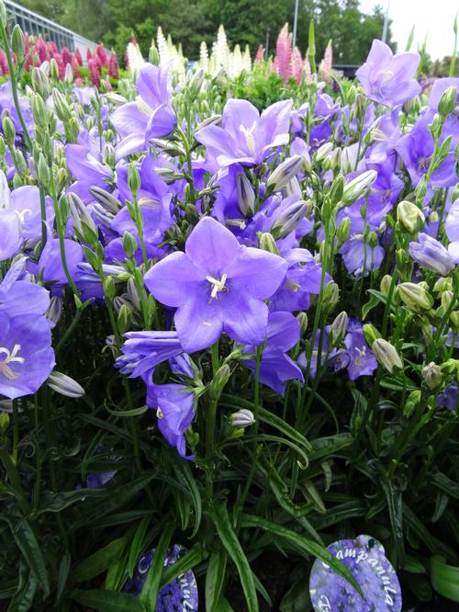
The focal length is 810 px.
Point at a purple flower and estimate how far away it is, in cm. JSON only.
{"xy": [218, 287], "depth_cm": 38.5}
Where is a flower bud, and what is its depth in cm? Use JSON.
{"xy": [245, 195], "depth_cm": 42.8}
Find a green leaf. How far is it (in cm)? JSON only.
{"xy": [302, 545], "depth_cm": 46.5}
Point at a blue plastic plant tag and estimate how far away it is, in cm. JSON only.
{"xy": [364, 575], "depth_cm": 48.2}
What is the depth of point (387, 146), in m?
0.571
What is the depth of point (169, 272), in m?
0.379
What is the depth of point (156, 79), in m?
0.464
